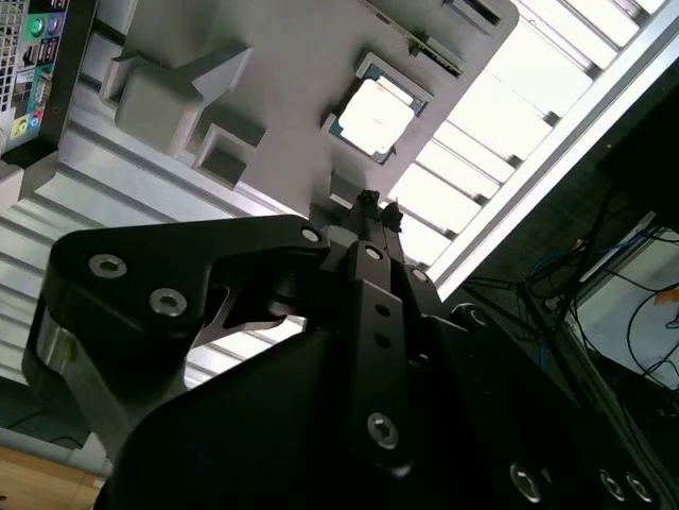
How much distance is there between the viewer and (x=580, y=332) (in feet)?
4.416

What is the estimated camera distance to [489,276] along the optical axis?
4.659ft

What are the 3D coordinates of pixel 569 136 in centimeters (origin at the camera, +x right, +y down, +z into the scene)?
(17.9, -9.0, 32.2)

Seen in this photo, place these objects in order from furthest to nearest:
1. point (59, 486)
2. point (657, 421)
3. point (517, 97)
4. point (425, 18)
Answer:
point (657, 421)
point (59, 486)
point (517, 97)
point (425, 18)

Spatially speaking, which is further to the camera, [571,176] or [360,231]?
[571,176]

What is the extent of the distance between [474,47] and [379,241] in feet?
0.692

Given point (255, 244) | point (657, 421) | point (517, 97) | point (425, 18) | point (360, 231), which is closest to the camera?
point (255, 244)

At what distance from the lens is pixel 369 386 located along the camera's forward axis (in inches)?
2.78

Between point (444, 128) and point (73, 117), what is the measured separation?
0.284 meters

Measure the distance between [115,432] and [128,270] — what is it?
1.08 inches

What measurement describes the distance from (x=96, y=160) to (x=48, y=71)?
0.075 m

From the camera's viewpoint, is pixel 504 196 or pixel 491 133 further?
pixel 504 196

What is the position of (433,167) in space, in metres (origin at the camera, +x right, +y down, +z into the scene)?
(0.077, -0.069, 0.338)

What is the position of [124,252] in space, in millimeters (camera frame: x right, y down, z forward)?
(-40, 0, 80)

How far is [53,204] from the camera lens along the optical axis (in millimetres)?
361

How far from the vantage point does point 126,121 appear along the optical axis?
0.175 metres

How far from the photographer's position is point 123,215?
36.5 cm

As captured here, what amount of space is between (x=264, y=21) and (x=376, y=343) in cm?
26.7

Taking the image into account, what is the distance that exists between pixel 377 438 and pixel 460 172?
30.8 cm

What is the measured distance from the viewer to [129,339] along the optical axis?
0.069 meters

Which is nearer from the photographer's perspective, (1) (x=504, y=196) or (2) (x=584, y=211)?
(1) (x=504, y=196)

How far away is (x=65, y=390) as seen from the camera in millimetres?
80

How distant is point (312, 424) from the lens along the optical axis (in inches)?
2.66
